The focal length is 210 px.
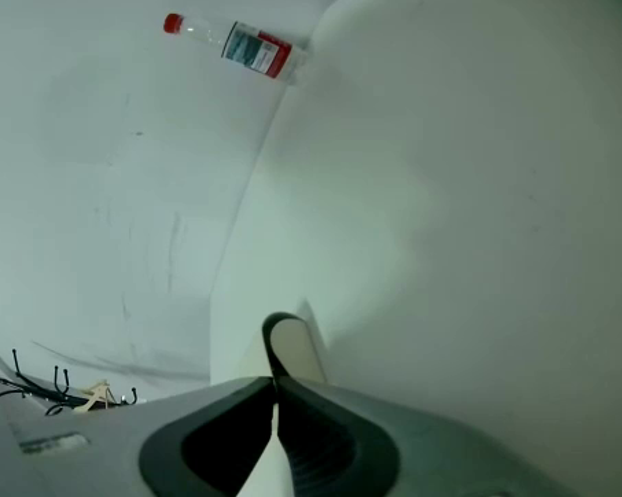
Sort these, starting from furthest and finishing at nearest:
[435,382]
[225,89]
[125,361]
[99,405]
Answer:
[125,361], [99,405], [225,89], [435,382]

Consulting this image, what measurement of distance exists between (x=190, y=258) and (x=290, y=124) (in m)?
0.43

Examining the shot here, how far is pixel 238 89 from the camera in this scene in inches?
13.61

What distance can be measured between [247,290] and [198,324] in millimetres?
514

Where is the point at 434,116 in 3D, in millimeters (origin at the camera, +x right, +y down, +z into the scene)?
(75, -79, 109)

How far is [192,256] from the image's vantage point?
51.1cm

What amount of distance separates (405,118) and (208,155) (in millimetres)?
402

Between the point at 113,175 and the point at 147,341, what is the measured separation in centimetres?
67.2

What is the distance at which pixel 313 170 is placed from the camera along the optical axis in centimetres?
22.1

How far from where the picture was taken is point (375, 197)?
0.14 metres

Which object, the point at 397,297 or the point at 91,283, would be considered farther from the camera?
the point at 91,283

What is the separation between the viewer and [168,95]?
0.984ft

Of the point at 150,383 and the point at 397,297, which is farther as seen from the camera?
the point at 150,383

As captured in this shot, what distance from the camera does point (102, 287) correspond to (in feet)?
1.46

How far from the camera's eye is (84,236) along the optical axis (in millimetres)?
354

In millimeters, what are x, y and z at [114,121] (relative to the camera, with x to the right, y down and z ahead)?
(-377, -275, 276)

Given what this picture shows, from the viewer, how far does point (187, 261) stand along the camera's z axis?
20.18 inches

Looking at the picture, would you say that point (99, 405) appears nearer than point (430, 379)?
No

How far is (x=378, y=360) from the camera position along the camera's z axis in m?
0.11

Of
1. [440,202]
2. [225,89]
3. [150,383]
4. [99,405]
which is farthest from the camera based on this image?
[150,383]

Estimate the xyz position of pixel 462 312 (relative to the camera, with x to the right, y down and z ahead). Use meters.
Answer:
(0.066, 0.026, 0.080)

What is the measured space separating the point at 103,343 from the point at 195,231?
29.11 inches

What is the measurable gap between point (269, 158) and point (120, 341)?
91.6 cm
